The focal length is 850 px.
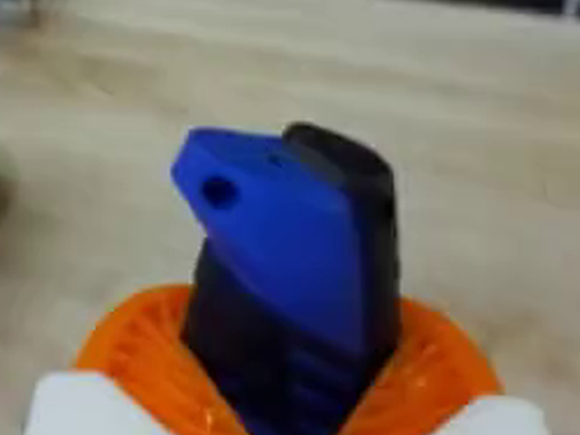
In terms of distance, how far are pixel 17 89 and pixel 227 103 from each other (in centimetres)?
19.9

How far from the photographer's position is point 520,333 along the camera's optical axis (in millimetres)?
498

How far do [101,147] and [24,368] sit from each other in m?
0.20

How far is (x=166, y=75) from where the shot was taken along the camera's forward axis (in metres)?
0.72

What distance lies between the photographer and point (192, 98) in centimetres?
69.1

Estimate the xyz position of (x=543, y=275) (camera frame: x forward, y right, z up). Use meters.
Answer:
(0.521, 0.154, -0.036)

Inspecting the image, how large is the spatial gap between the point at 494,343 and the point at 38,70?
1.553 ft

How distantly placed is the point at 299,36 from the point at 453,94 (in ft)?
0.49

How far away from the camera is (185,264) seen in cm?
57.5

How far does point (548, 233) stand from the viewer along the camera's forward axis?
54.2 cm

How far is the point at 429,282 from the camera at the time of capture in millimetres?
532

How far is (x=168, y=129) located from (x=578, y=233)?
317 mm

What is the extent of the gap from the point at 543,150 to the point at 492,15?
15.5cm

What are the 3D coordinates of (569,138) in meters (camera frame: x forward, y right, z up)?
(0.591, 0.191, 0.054)

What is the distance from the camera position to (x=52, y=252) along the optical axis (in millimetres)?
604

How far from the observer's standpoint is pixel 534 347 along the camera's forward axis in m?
0.49

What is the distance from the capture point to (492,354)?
1.612 ft

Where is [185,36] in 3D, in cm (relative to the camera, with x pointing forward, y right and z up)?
(74.8, -9.2, 15.8)
